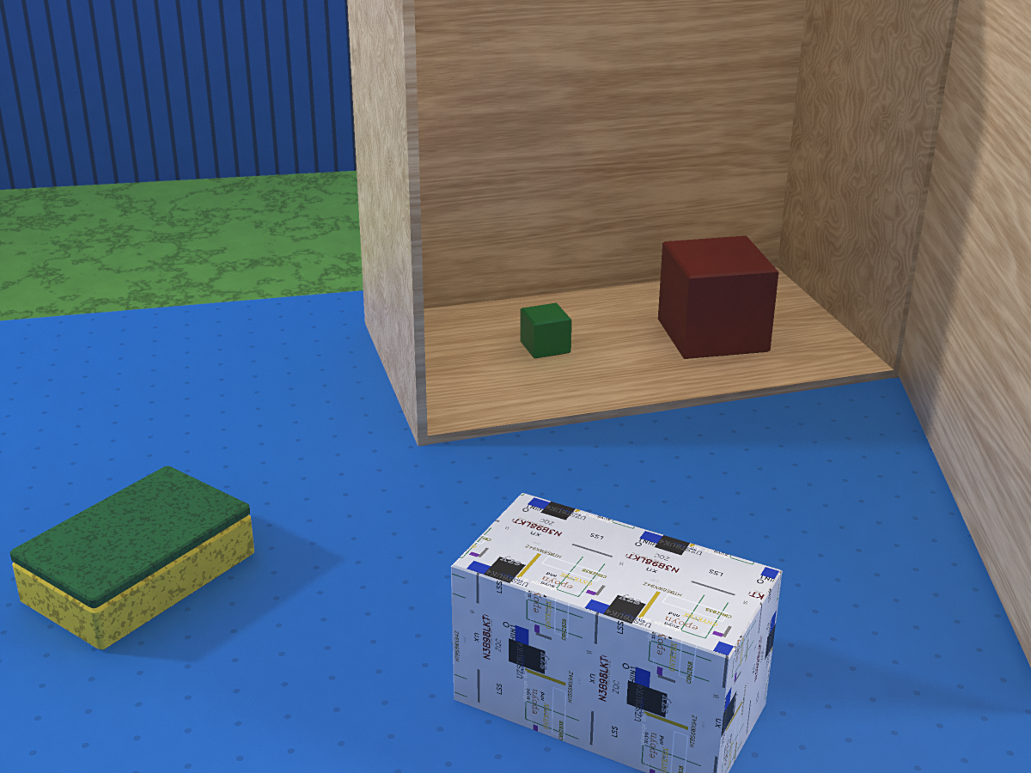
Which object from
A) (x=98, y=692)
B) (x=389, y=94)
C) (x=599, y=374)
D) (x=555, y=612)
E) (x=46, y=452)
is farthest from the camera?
(x=599, y=374)

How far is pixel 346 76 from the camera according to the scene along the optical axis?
3.54 meters

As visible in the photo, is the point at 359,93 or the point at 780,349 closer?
the point at 359,93

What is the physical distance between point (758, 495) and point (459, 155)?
0.32m

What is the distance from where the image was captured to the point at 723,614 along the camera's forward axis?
543mm

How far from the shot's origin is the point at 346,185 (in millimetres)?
3557

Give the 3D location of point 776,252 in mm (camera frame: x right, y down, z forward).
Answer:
(198, -102, 1017)

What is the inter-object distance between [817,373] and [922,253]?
10.2 centimetres

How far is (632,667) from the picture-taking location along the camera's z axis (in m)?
0.55

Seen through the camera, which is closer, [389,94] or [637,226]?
[389,94]

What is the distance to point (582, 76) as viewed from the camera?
907mm

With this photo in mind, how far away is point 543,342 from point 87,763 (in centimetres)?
41.7

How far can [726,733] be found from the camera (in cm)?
54.8

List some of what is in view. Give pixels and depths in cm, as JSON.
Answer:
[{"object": "box", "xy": [613, 637], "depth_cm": 54.4}, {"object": "block", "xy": [546, 330], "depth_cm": 88.0}]

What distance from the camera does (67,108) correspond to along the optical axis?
3449 mm

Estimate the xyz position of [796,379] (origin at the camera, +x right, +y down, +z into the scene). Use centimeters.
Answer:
(18.1, -0.5, 86.6)

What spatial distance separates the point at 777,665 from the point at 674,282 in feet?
1.08

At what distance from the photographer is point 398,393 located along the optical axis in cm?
84.8
